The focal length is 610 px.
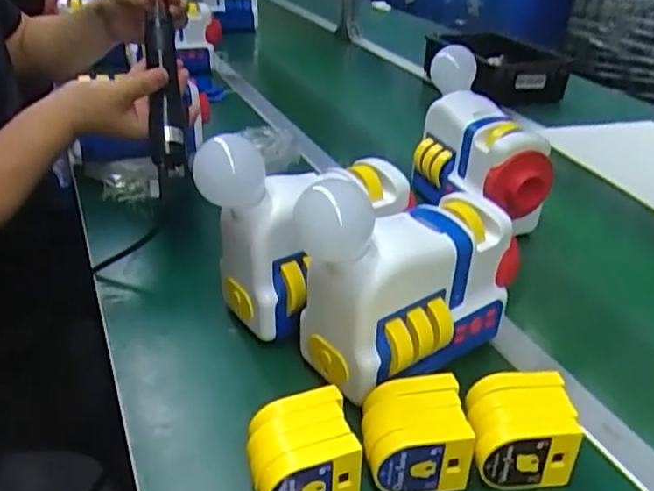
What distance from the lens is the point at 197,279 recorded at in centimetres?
65.9

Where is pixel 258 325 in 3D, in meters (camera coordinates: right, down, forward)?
(-0.065, 0.077, 0.576)

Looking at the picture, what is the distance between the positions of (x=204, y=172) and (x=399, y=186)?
19.1 centimetres

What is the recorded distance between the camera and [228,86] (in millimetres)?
1265

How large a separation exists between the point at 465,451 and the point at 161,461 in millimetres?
236

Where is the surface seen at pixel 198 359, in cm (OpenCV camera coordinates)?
(-12.4, 10.9, 57.7)

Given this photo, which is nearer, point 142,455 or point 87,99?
point 142,455

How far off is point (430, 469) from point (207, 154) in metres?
0.315

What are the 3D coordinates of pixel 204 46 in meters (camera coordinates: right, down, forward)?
(-0.261, -0.421, 1.317)

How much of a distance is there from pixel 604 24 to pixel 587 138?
626 millimetres

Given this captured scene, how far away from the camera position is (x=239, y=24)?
1.567 meters

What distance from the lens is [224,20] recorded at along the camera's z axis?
1.605 meters

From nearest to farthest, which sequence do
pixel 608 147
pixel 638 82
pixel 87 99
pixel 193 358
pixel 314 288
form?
pixel 314 288, pixel 193 358, pixel 87 99, pixel 608 147, pixel 638 82

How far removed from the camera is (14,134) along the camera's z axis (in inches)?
24.22

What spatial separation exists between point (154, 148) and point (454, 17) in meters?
1.701

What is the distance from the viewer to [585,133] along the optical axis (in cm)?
115.9

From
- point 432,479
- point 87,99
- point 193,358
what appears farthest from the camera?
point 87,99

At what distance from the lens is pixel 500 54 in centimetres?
150.0

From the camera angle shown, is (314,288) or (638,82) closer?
(314,288)

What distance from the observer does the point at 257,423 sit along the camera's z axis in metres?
0.443

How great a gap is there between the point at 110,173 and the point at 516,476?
0.695 metres

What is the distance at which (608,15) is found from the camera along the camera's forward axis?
1.586 metres

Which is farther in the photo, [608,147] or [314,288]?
[608,147]
